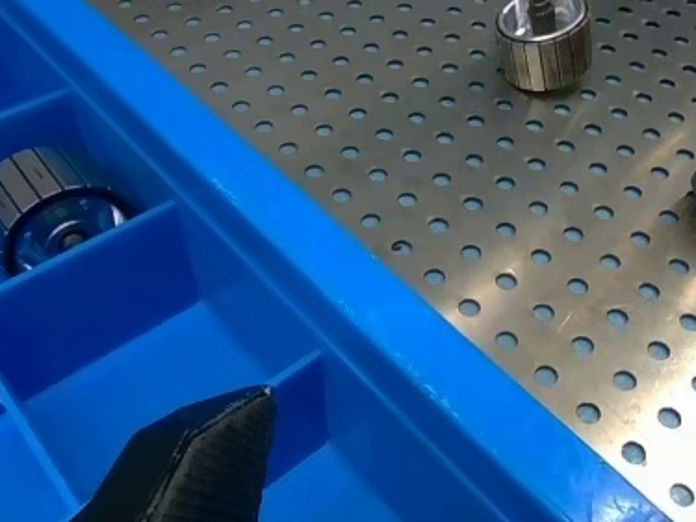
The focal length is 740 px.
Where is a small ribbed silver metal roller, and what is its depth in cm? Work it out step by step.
Location: (544, 26)
Endpoints: (500, 46), (590, 33)
Span in the image = √((590 − 500)² + (46 − 33)²) = 91 px
True span ≈ 3.5 cm
Depth = focal length × true span ÷ span in the image = 740 × 3.5 ÷ 91 = 28.5 cm
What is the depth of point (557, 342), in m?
0.215
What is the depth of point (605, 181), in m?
0.260
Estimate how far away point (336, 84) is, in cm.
28.7
